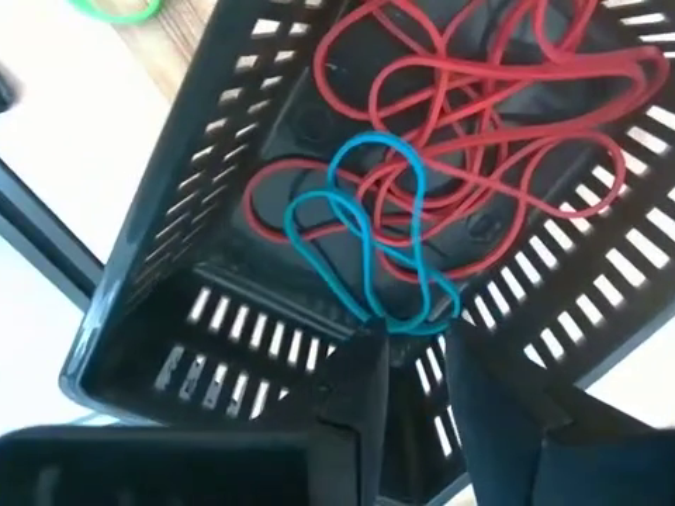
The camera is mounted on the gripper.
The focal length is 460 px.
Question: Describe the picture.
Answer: A dark gripper is over a black slotted basket holding looped red bands, with blue bands near its fingertips.

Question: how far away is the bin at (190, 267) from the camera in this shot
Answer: 15.0 cm

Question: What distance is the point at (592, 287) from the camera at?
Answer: 11.8 cm

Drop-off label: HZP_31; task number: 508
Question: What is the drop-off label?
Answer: HZP_31

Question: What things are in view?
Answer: Rubber bands, a basket, gripper fingers

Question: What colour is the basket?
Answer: Black

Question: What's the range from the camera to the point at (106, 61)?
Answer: 12.8 cm

